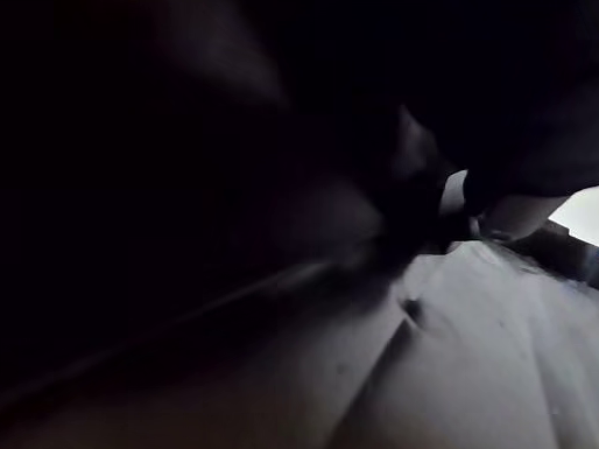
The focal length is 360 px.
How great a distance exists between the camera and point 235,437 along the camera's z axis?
0.200ft

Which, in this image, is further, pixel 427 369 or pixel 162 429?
pixel 427 369

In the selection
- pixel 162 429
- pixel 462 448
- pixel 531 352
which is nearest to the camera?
pixel 162 429

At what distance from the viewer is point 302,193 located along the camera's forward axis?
0.097m

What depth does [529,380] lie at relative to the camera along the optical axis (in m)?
0.109

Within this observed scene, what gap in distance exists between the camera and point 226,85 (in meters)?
0.077

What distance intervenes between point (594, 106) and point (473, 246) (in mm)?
124

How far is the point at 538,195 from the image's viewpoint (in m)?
0.090

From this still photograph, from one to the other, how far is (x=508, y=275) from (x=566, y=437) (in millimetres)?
85

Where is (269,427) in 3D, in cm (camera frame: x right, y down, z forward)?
(-0.6, 3.9, 6.6)

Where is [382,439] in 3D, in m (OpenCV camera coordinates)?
(0.018, 0.046, 0.074)

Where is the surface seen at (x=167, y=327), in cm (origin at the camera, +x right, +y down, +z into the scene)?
(-2.9, 2.3, 7.7)

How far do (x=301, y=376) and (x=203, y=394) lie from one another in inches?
0.93

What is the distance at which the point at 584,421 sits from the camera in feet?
0.336

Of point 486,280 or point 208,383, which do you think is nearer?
point 208,383

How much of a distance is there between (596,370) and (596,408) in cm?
2.5

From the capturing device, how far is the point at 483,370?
10.4 cm

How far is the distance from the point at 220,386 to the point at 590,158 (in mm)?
86

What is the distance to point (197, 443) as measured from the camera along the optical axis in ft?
0.188

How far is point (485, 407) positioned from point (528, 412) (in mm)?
16

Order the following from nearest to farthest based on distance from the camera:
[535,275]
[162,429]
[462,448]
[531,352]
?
[162,429], [462,448], [531,352], [535,275]

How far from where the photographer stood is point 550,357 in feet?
0.411

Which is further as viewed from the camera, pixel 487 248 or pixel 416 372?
pixel 487 248
